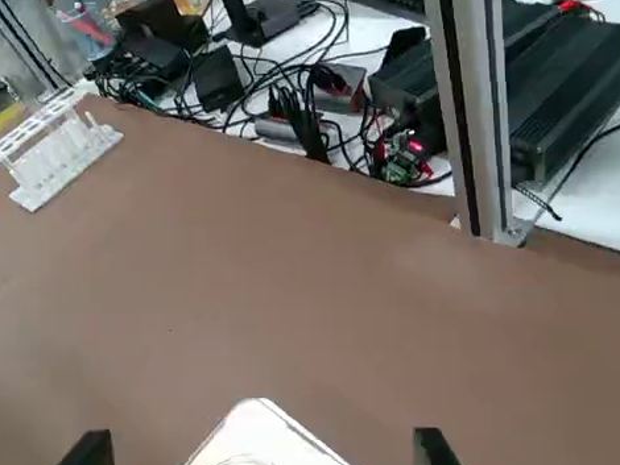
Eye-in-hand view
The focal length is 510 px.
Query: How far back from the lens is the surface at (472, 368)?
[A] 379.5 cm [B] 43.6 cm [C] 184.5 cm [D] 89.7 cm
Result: B
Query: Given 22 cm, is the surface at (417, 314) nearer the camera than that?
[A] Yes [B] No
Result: B
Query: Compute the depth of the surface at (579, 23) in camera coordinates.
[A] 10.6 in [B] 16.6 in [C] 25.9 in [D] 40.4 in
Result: C
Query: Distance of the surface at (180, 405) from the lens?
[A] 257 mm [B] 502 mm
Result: B
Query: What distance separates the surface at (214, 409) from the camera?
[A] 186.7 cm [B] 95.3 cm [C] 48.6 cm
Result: C
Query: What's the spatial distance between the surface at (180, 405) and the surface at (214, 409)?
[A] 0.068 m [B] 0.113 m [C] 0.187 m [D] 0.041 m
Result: D
